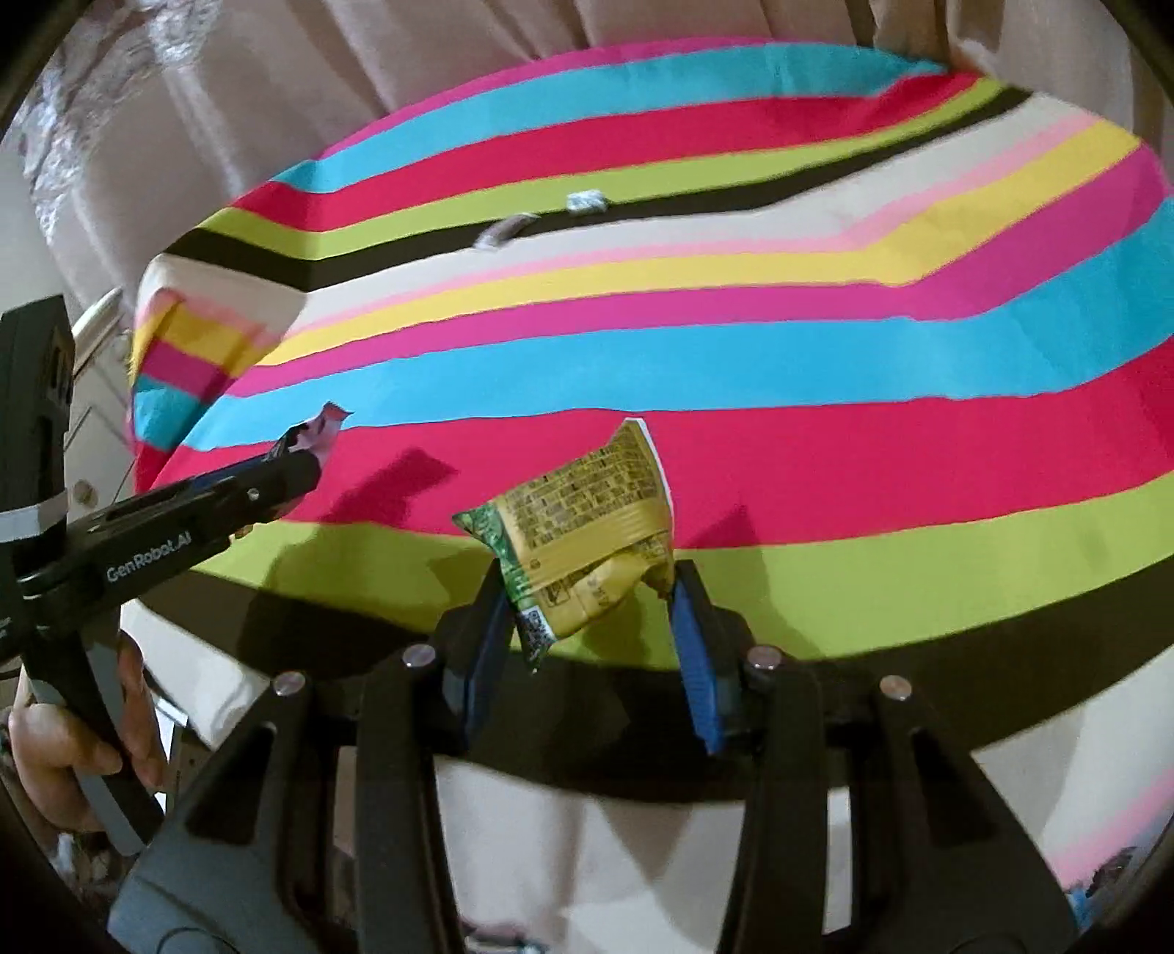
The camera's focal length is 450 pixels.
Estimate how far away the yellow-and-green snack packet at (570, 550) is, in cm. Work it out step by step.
True size ≈ 4.6 cm
Edge pixels: (504, 585), (670, 497)
Apparent size = √((670 − 504)² + (585 − 497)²) = 188 px
Depth = focal length × true size / apparent size = 450 × 4.6 / 188 = 11.0 cm
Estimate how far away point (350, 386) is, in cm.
27.2
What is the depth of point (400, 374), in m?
0.262
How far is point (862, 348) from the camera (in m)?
0.189
